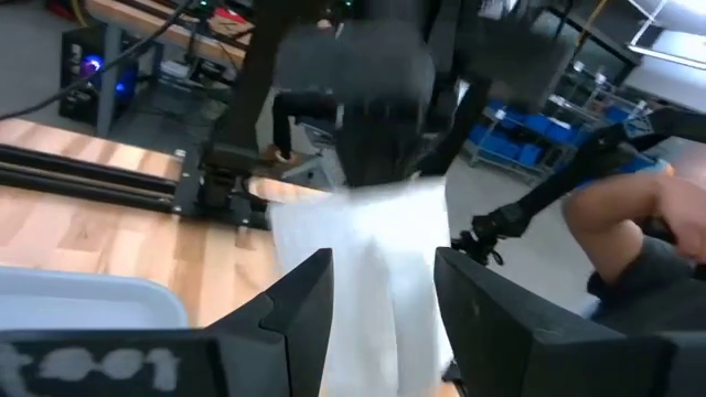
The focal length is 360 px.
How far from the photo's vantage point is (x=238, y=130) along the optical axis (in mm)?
511

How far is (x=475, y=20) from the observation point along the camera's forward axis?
0.589 feet

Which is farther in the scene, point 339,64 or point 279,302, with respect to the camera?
point 339,64

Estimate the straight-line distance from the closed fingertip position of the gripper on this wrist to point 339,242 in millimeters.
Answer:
32

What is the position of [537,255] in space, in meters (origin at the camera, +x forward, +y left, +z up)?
(3.411, -1.752, -0.513)

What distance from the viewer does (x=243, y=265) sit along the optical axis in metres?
0.548

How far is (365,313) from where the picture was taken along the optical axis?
136 mm

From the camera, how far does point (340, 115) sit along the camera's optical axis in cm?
18.1

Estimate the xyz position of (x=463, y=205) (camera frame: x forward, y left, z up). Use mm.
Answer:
(3548, -1078, -37)

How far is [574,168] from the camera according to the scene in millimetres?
693

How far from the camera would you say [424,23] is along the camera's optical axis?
0.174m

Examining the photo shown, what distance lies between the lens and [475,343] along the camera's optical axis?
79mm

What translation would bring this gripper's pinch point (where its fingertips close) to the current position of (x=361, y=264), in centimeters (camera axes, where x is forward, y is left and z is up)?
(2.4, 0.8, -0.4)

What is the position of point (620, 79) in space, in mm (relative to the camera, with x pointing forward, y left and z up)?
(4969, -3733, 1717)

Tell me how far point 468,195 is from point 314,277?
3.939 metres

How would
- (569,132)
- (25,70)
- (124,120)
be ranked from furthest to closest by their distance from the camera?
(569,132)
(25,70)
(124,120)

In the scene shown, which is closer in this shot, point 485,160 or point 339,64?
point 339,64

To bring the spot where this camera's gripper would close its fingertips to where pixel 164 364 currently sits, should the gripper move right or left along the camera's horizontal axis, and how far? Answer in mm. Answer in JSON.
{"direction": "left", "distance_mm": 29}

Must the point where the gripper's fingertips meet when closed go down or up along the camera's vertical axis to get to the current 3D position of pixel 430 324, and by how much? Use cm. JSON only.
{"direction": "down", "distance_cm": 2.8}

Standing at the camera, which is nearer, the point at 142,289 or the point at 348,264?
the point at 348,264

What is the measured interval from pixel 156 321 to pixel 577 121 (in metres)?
5.907

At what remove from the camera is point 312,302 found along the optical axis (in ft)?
0.242

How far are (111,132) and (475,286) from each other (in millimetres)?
2195

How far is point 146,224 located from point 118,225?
0.117ft

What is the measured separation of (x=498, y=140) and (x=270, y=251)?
4.804 meters

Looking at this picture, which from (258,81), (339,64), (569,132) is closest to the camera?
(339,64)

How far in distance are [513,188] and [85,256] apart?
16.561ft
